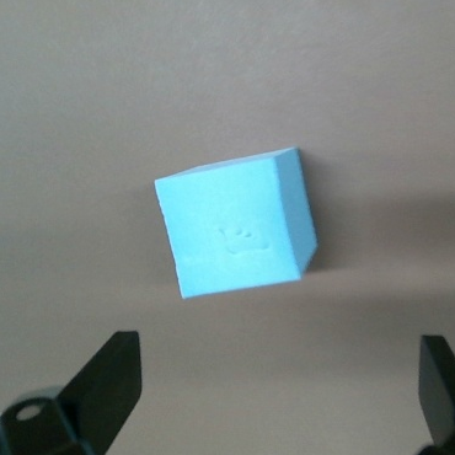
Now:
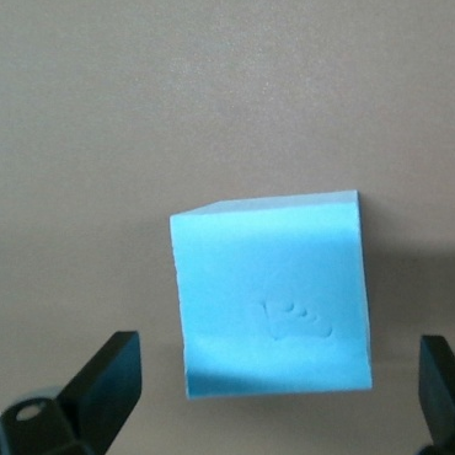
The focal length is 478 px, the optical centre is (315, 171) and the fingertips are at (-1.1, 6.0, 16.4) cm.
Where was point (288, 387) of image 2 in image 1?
[246, 283]
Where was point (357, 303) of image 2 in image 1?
[286, 228]
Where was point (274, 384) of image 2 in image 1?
[237, 282]
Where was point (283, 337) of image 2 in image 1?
[237, 252]
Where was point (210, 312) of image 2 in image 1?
[189, 241]
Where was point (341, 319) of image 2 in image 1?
[274, 236]
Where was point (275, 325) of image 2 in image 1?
[231, 244]
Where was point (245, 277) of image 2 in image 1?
[208, 215]
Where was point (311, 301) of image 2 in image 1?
[253, 226]
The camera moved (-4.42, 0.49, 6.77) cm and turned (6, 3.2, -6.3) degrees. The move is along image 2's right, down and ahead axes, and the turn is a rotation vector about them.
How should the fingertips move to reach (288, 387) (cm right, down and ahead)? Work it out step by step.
In image 1: (246, 283)
Lens distortion: small
Without the rotation = (246, 283) rotated by (-6, -3.2, 6.3) degrees = (201, 329)
Disparity in x = 201 - 288 = -87 px
Pixels from centre = 201 - 315 = -114 px
Depth = (focal length · move right - pixels from centre · move ahead) / disparity = (478 · (-4.42) - (-114) · 6.77) / (-87) = (-2112.76 - (-771.78)) / (-87) = -1340.98 / (-87) = 15.4 cm
Right of the camera = (x - centre x) · depth / focal length = (288 - 315) · 15.4 / 478 = -0.9 cm
Down from the camera = (y - centre y) · depth / focal length = (387 - 171) · 15.4 / 478 = 7.0 cm
From the fingertips = (right, down, depth) - fingertips = (-0.9, 7.0, 15.4) - (-1.1, 6.0, 16.4) = (0.2, 1.0, -1.0) cm
Is that point where the fingertips would close? yes
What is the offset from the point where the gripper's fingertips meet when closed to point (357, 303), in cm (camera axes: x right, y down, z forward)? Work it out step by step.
In image 1: (286, 228)
Lens distortion: small
Without the rotation = (286, 228) rotated by (-6, -3.2, 6.3) degrees = (249, 275)
Disparity in x = 249 - 357 = -108 px
Pixels from centre = 249 - 315 = -66 px
Depth = (focal length · move right - pixels from centre · move ahead) / disparity = (478 · (-4.42) - (-66) · 6.77) / (-108) = (-2112.76 - (-446.82)) / (-108) = -1665.94 / (-108) = 15.4 cm
Right of the camera = (x - centre x) · depth / focal length = (357 - 315) · 15.4 / 478 = 1.4 cm
Down from the camera = (y - centre y) · depth / focal length = (303 - 171) · 15.4 / 478 = 4.3 cm
From the fingertips = (right, down, depth) - fingertips = (1.4, 4.3, 15.4) - (-1.1, 6.0, 16.4) = (2.5, -1.7, -1.0) cm
Is that point where the fingertips would close? maybe
